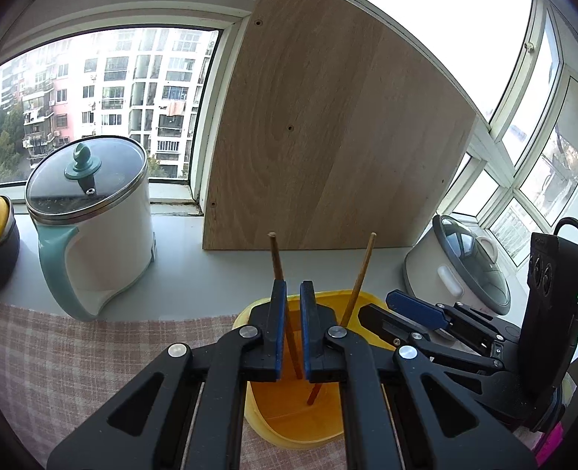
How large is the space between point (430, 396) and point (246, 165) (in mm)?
293

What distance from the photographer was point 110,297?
216 mm

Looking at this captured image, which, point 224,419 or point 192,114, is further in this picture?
point 192,114

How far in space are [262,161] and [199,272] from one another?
0.598 ft

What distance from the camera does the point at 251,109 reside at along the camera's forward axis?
24.0 centimetres

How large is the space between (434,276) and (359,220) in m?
0.181

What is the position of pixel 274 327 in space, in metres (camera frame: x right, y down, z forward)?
(-0.005, 0.036, 0.083)

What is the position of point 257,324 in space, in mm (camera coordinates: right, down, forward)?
(-12, 36, 86)

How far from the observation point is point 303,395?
0.763 ft

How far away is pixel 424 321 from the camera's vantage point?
15.2 centimetres

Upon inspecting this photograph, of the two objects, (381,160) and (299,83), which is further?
(381,160)

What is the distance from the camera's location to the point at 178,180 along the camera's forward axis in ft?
1.297

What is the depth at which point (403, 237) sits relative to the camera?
1.741ft

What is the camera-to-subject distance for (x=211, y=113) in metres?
0.291

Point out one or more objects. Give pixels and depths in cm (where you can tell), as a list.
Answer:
- dark chopstick [276,258]
- bench [187,269]: 31.1 cm

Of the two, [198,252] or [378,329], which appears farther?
[198,252]

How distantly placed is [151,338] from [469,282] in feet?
1.537

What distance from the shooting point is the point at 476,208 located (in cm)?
105.9
